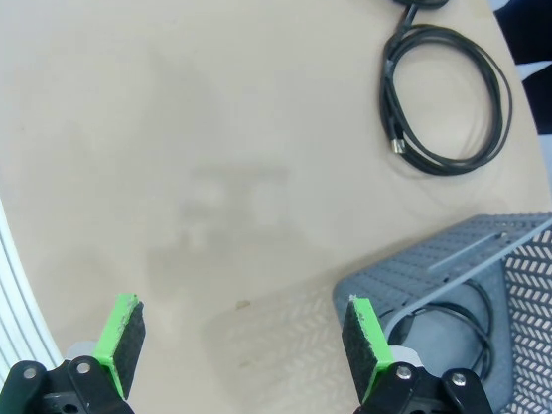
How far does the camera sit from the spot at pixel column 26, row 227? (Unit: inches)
The depth is 10.9 in.
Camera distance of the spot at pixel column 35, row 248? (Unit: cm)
Maybe 27.9 cm.
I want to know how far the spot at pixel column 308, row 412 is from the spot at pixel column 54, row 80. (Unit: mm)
Somewhere around 408 mm.
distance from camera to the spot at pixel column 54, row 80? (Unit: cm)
The depth is 27.8 cm.
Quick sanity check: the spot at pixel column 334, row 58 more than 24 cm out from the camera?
Yes
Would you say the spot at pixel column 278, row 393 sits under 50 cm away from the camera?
Yes
